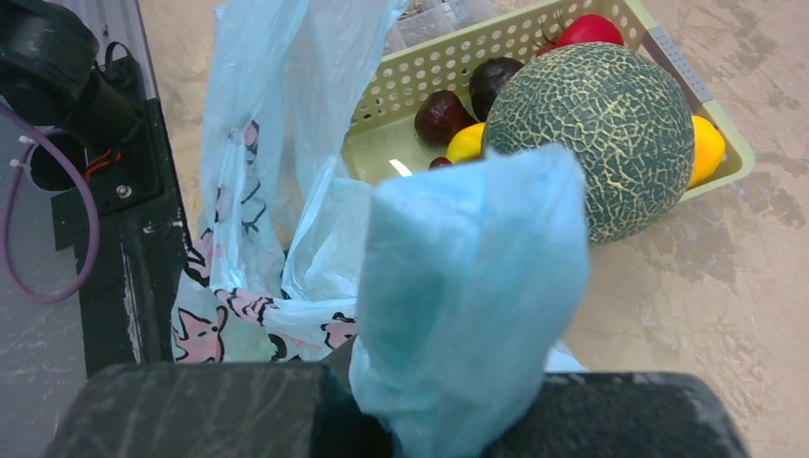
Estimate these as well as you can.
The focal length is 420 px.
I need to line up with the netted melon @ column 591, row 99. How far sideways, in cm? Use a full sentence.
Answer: Taken left-right from the claw, the netted melon @ column 591, row 99 is located 8.9 cm to the right.
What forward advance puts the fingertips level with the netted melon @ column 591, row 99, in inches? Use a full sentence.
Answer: The forward distance from the fingertips along the gripper's pointing direction to the netted melon @ column 591, row 99 is 4.0 in.
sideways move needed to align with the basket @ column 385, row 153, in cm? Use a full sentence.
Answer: With respect to the gripper tips, the lateral displacement of the basket @ column 385, row 153 is 2.4 cm to the left.
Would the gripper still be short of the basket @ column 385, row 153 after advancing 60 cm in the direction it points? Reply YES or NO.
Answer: NO
